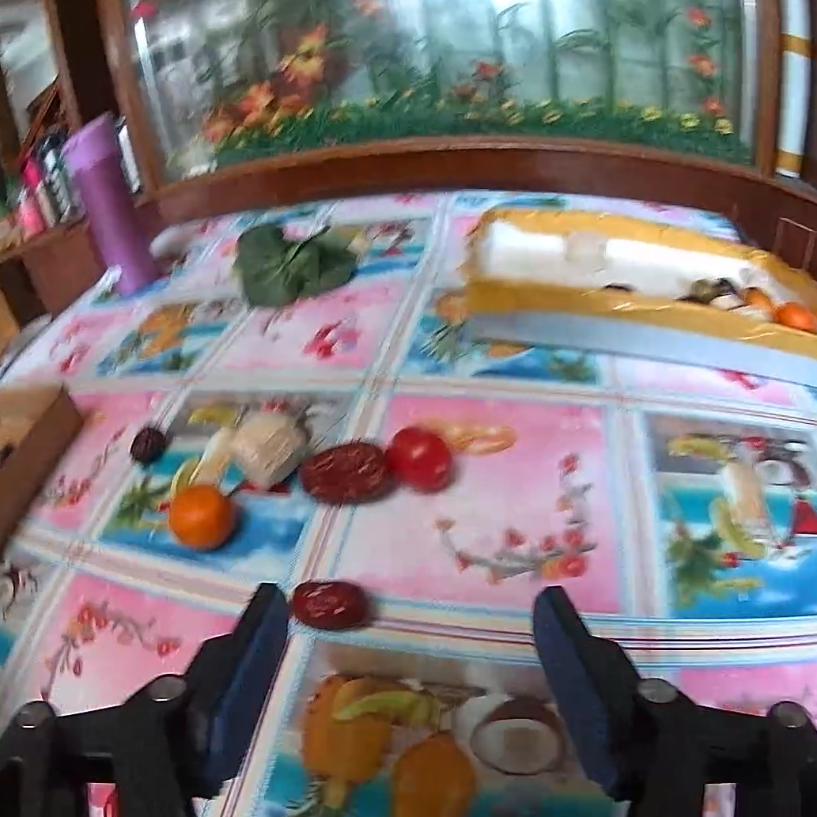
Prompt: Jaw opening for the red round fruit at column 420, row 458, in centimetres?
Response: 3 cm

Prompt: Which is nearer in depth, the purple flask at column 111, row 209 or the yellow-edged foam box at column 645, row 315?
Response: The yellow-edged foam box

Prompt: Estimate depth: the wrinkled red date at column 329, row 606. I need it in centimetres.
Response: 18 cm

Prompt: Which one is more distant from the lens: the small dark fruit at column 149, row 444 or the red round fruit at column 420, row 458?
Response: The small dark fruit

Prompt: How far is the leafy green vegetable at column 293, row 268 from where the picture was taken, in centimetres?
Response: 39 cm

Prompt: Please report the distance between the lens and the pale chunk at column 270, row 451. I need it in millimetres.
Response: 228 mm

